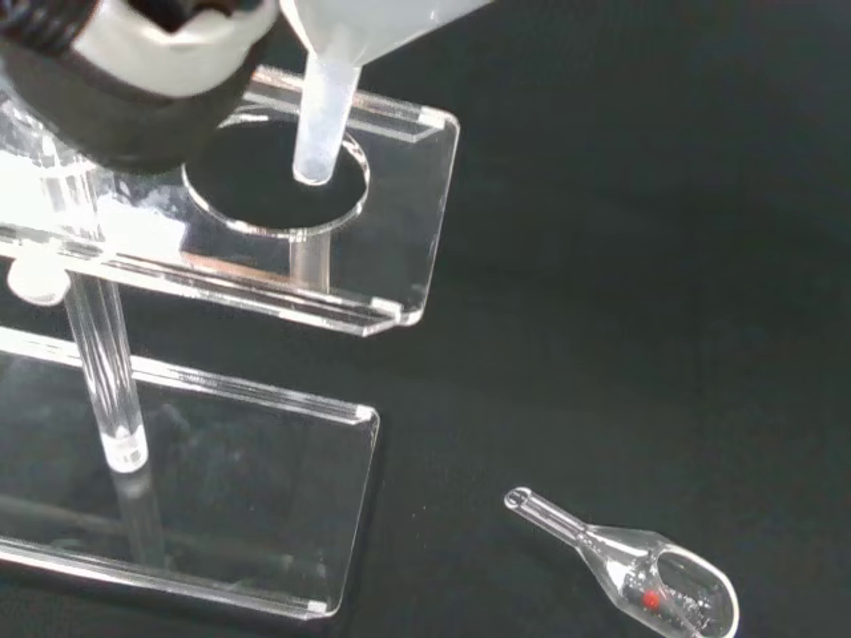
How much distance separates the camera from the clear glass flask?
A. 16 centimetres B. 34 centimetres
B
